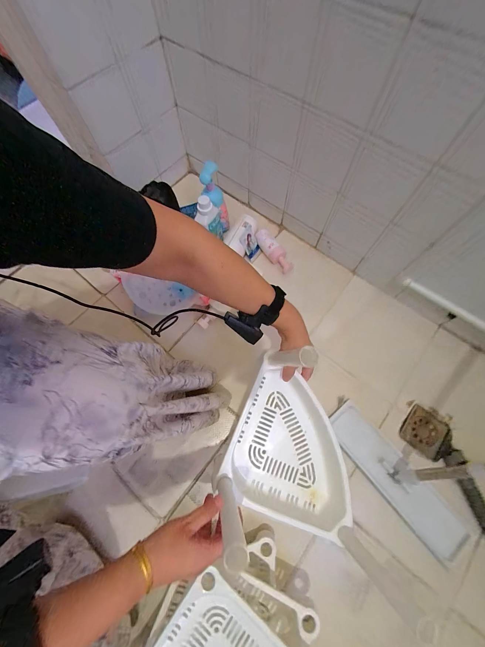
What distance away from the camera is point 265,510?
1.400 ft

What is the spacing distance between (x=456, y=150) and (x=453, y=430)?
68.1 centimetres

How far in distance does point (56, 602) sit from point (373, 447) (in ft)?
2.183

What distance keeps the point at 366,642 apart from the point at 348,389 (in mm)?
551

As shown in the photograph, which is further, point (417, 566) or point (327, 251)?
point (327, 251)

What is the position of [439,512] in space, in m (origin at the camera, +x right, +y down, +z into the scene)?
(0.481, 0.463, 0.584)

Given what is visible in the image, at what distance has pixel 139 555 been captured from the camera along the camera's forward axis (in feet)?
0.919

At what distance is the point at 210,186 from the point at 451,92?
1.920ft

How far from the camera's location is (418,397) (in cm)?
69.8

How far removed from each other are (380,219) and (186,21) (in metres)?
0.708

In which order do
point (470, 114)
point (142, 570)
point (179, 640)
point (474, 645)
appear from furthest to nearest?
point (474, 645) > point (179, 640) > point (470, 114) > point (142, 570)

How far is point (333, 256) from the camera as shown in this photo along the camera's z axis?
2.733 ft

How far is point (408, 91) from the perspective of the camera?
41.7cm

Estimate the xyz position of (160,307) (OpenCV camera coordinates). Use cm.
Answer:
(-24.4, -4.7, 71.0)

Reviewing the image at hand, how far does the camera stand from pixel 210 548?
11.89 inches

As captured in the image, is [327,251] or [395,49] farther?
[327,251]

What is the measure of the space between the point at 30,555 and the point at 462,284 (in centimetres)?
91.3

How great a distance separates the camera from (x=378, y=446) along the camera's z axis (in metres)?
0.634

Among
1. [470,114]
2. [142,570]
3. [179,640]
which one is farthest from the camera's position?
[179,640]

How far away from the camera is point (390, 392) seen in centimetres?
69.4

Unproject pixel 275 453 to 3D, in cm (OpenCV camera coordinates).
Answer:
(6.9, 27.1, 49.9)

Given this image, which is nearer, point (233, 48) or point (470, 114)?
point (470, 114)

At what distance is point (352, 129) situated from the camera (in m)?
0.531
